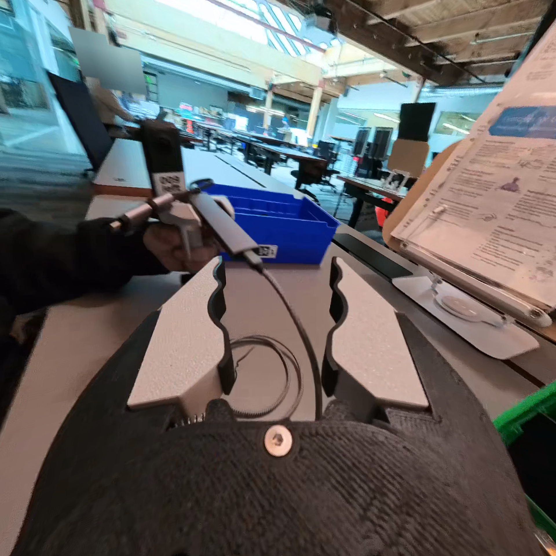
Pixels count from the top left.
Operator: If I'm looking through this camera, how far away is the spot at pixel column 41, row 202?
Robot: About 225cm.
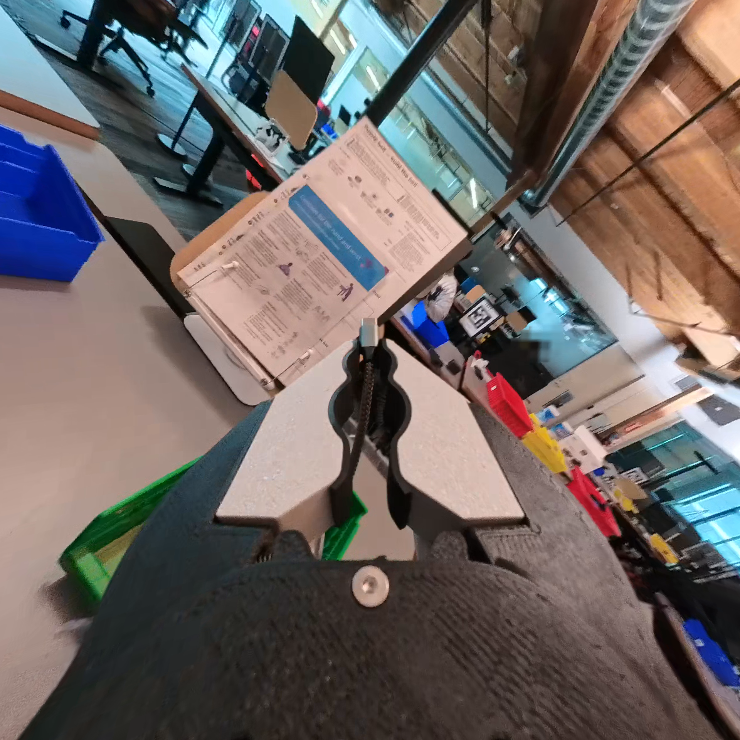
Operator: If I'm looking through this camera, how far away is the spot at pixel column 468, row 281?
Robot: About 452cm.
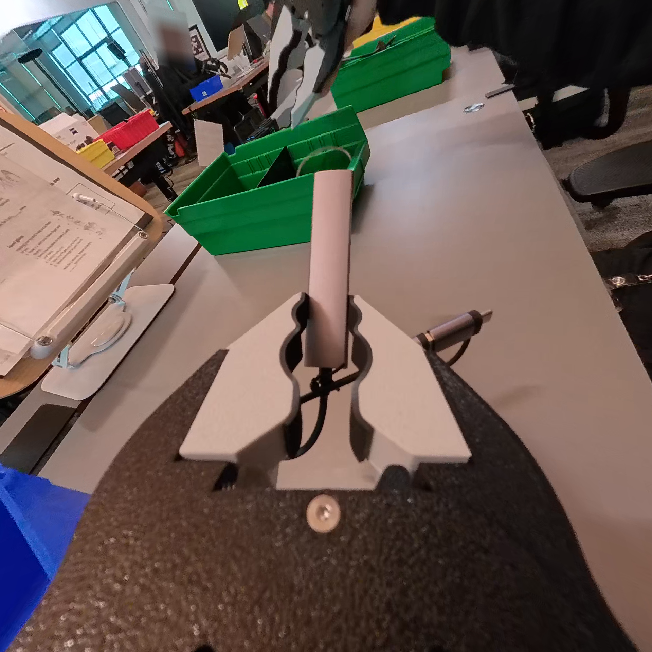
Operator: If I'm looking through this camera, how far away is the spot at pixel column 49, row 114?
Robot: About 470cm.
